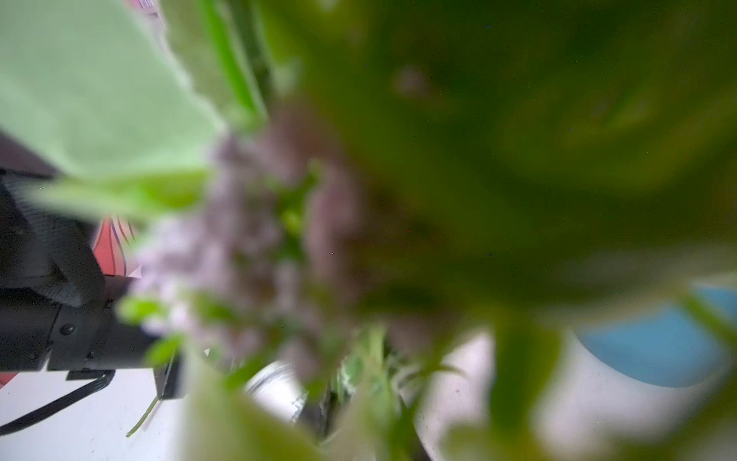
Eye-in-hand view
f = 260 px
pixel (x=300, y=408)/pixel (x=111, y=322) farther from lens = Pixel (x=111, y=322)
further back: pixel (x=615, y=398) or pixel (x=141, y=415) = Pixel (x=141, y=415)
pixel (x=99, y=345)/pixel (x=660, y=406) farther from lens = Pixel (x=660, y=406)
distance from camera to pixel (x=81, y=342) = 0.153 m
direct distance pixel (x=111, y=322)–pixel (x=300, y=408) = 0.158 m
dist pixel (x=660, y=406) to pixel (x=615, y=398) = 0.030 m
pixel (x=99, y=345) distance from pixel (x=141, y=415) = 0.254 m
